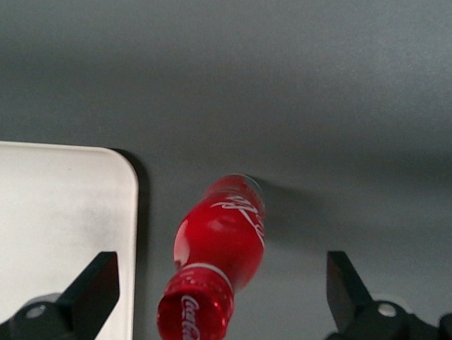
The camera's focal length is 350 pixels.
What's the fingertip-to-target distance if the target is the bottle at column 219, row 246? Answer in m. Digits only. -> 0.011
